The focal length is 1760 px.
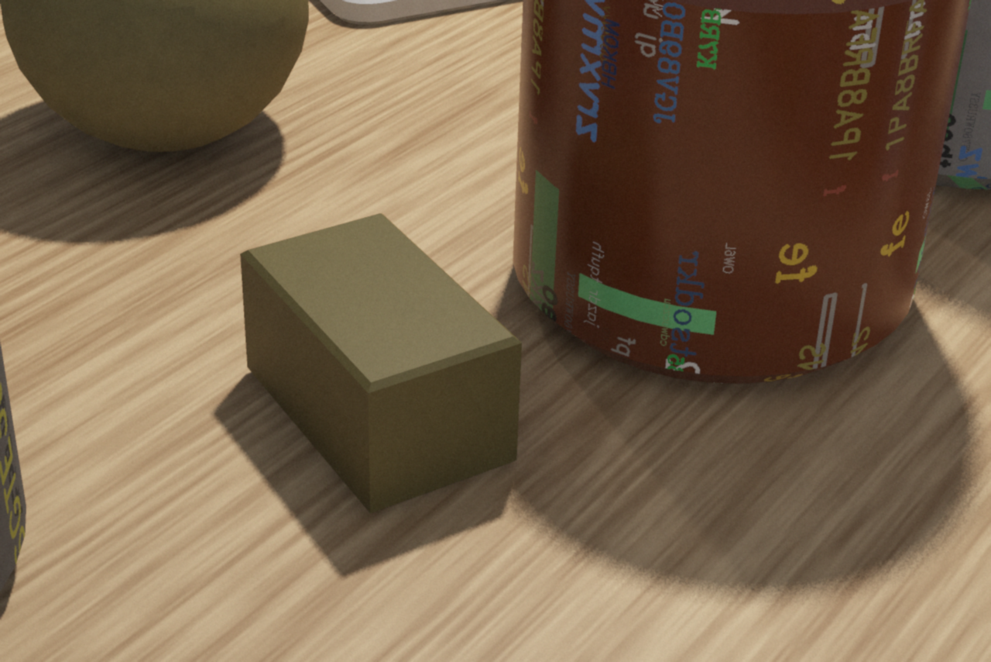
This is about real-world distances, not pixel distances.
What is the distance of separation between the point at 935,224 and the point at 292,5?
0.146 meters

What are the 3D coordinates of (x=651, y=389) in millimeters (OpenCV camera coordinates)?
(29, 11, 327)

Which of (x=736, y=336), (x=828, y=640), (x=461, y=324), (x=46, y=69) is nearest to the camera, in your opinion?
(x=828, y=640)

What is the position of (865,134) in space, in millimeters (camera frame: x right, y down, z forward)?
(63, -33, 298)

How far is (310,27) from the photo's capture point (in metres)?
0.455

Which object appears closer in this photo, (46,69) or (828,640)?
(828,640)

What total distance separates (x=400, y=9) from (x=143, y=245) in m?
0.124

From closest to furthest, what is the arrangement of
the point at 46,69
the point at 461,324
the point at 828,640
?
1. the point at 828,640
2. the point at 461,324
3. the point at 46,69

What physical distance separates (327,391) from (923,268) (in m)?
0.138

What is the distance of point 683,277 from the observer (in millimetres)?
311

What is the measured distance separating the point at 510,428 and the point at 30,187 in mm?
140

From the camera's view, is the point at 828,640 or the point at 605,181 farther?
the point at 605,181

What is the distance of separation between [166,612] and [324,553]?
0.028m

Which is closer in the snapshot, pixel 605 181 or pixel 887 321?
pixel 605 181

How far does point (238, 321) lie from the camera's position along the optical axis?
342mm

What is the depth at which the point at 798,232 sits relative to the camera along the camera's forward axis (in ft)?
1.000

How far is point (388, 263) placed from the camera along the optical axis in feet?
1.018

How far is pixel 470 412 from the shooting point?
0.294 m

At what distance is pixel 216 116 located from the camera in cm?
37.5

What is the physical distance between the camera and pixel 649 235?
309mm

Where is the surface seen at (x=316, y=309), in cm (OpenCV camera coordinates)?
(-3.0, -0.4, 29.7)

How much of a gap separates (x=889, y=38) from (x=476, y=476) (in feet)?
0.331

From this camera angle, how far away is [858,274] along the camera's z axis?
0.316 m
